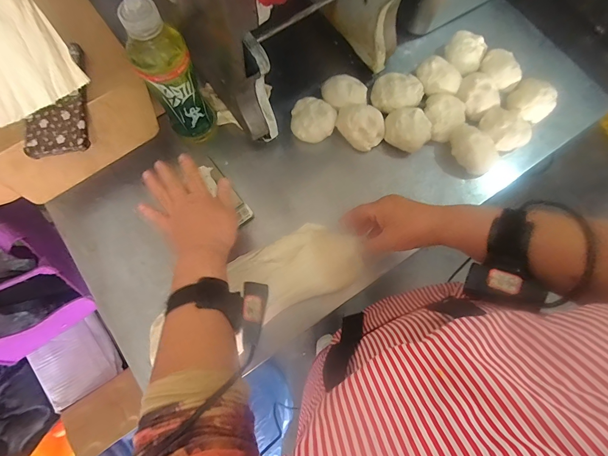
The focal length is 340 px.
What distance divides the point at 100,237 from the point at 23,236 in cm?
11.9

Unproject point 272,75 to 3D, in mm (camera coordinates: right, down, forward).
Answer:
(-54, -260, 580)

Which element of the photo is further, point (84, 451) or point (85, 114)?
point (84, 451)

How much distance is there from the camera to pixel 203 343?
0.32m

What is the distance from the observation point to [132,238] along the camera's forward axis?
53.4 centimetres

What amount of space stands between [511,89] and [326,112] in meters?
0.32

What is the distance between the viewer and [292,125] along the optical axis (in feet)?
1.82

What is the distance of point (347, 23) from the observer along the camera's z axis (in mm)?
556

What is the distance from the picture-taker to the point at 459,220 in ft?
1.21

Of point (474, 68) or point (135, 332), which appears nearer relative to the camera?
point (135, 332)

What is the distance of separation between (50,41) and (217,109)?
27.1 centimetres

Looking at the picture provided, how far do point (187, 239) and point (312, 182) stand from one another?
0.953ft

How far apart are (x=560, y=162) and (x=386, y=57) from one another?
51.13 inches

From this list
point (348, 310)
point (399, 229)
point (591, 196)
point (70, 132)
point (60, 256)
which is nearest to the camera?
point (399, 229)

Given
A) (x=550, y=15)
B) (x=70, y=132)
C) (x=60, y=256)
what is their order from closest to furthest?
(x=70, y=132)
(x=60, y=256)
(x=550, y=15)

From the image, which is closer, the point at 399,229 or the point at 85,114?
the point at 399,229

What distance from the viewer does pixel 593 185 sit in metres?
1.42

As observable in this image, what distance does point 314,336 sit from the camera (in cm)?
128.4

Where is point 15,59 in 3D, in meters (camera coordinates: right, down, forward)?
(-0.257, -0.150, 0.302)

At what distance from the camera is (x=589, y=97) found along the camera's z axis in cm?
61.5

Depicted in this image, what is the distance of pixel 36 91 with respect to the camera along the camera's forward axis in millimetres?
317

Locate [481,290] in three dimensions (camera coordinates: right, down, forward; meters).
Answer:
(0.182, 0.064, 0.348)

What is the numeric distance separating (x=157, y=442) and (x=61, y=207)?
42.7 cm
